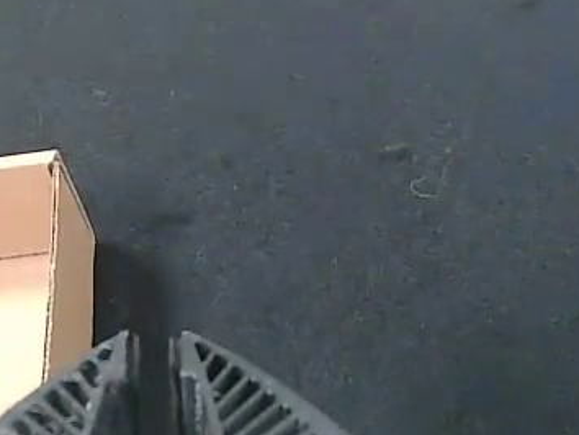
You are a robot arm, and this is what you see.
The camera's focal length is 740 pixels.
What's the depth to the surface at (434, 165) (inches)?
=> around 11.3 in
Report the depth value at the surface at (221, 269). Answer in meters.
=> around 0.269 m
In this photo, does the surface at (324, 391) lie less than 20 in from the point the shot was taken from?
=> yes
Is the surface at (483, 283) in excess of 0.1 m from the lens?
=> yes
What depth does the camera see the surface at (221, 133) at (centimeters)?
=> around 30.8 cm
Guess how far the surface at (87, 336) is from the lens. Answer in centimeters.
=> around 24.1 cm
